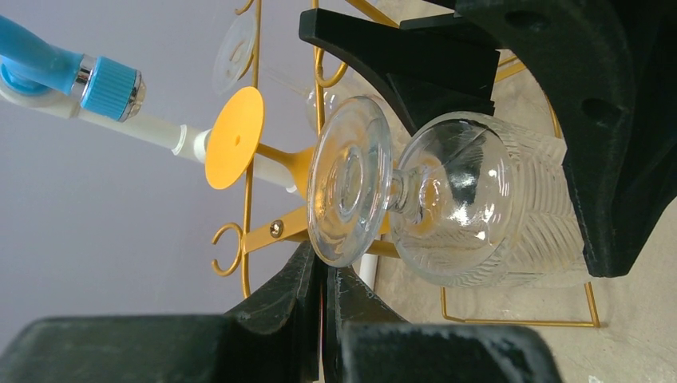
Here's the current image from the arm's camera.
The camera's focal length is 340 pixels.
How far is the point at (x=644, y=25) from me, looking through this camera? Approx. 69 mm.
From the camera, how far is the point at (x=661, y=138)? Approx. 93 mm.
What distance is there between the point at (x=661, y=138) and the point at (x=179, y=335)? Approx. 123 mm.
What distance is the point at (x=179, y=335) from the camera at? Approx. 32 mm.
